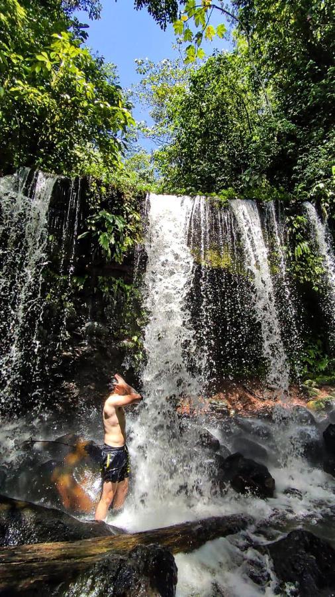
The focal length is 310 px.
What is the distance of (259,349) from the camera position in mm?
9094

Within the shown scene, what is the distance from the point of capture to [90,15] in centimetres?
1166

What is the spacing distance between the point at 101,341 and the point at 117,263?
6.52 feet

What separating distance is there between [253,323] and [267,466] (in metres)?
3.89

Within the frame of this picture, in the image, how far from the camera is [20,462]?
5176 millimetres

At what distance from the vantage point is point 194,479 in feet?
17.5

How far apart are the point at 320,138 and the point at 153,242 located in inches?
276

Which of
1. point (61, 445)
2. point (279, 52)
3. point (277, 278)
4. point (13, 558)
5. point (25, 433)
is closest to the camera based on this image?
point (13, 558)

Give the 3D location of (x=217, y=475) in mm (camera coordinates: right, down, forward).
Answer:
(837, 2966, 5168)

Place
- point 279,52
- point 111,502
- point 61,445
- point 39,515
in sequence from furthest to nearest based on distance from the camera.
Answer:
point 279,52
point 61,445
point 111,502
point 39,515

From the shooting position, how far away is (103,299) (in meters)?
7.64

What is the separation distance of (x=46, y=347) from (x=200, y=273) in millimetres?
4303

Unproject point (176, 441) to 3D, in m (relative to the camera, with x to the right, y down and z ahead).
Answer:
(0.19, 3.00, 6.48)

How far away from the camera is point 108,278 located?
25.4 ft

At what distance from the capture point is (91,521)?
361 cm

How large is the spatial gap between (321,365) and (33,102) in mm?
10544

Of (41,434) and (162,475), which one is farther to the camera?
(41,434)

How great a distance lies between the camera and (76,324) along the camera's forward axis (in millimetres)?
7398

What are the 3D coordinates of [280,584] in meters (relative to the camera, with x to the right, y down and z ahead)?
(1.13, 2.87, 3.10)

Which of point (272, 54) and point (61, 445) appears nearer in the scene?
point (61, 445)

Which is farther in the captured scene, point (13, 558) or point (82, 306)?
point (82, 306)

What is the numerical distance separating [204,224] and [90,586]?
313 inches

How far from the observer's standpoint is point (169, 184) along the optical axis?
1510cm
